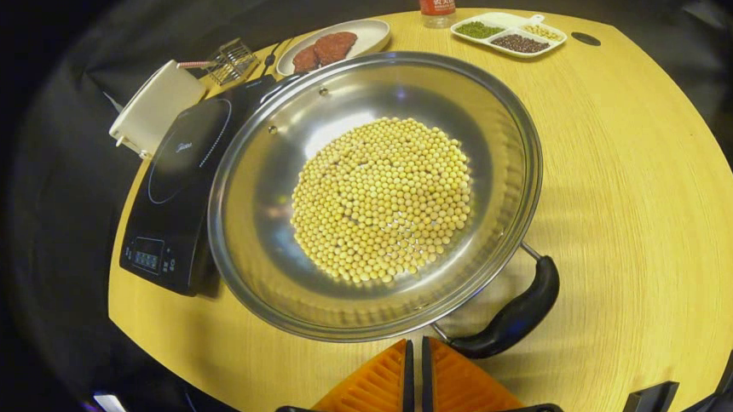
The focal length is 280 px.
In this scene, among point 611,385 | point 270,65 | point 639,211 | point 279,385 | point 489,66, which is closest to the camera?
point 611,385

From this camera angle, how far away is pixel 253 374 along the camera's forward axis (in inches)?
8.55

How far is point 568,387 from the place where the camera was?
0.122m

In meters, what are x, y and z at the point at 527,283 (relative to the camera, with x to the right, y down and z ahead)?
(0.122, 0.066, 0.175)

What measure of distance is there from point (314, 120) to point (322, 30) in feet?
1.180

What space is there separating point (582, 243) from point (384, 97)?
236 mm

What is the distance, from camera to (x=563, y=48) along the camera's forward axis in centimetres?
27.2

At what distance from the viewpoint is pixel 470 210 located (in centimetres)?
19.3

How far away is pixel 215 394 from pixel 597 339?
0.419 metres

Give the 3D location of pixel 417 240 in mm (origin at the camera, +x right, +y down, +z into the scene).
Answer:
(38, 29, 201)

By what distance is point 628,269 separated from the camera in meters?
0.142

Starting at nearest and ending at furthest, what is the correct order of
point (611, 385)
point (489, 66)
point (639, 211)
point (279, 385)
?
point (611, 385) < point (639, 211) < point (279, 385) < point (489, 66)

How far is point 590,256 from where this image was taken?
16.3 centimetres

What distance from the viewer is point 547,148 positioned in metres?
0.220

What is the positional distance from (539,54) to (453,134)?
0.768ft

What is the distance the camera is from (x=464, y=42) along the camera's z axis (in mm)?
342

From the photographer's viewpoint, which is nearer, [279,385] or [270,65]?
[279,385]

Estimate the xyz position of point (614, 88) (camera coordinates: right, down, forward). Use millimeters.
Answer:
(313, -196, 215)

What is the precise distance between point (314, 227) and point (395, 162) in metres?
0.096

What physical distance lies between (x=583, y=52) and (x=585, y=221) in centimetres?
34.1

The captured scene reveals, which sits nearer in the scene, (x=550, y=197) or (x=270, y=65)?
(x=550, y=197)

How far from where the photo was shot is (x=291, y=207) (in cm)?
25.4

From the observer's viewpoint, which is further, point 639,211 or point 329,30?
point 329,30
